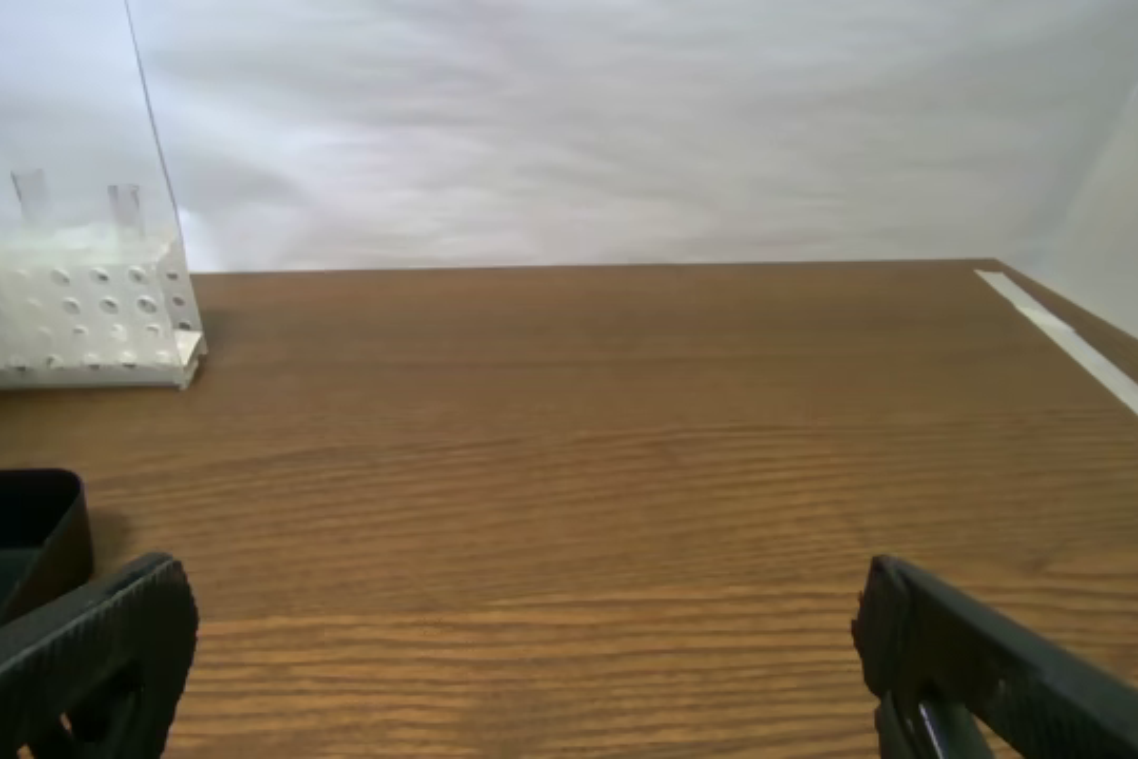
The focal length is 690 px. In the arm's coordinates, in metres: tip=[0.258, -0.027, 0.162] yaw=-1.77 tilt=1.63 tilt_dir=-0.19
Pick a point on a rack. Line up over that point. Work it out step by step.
Rack: at (32, 317)
Where the gripper would land: below the picture
Offset right in the picture ≈ -0.321 m
Offset up in the picture ≈ 0.290 m
Picture right, in the arm's axes = (cos(yaw), sin(yaw)) = (cos(-1.77), sin(-1.77)) = (-0.198, -0.980)
Picture up, in the arm's axes = (-sin(yaw), cos(yaw)) = (0.980, -0.198)
Move = offset right · picture right + offset up · picture up = -0.321 · (-0.198, -0.980) + 0.290 · (0.980, -0.198) = (0.348, 0.257) m
Target = tip + move = (0.258, -0.027) + (0.348, 0.257) = (0.606, 0.230) m
Distance to move = √(0.348² + 0.257²) = 0.433 m
Lined up before the move (within 0.02 m)? 0.433 ≥ 0.02, so no
